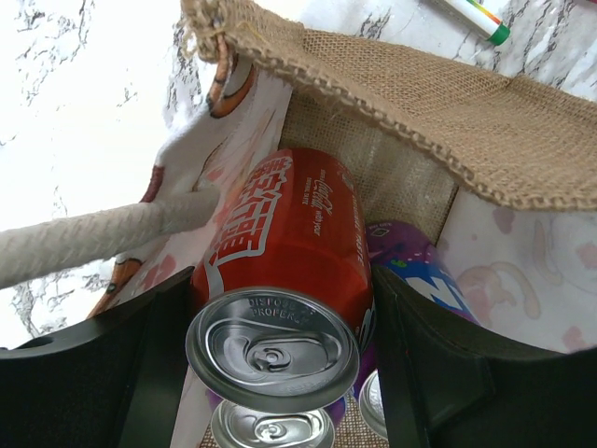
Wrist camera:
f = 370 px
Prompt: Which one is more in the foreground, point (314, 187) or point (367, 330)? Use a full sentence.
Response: Comparing point (314, 187) with point (367, 330), the nearer to the camera is point (367, 330).

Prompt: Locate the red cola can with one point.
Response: (284, 252)

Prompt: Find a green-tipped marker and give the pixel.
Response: (476, 17)

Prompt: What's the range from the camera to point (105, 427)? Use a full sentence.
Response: The camera is separated from point (105, 427) by 73 millimetres.

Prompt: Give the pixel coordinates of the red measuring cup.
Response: I can't see the red measuring cup here.

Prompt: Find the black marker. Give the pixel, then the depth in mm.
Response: There isn't a black marker in this view.

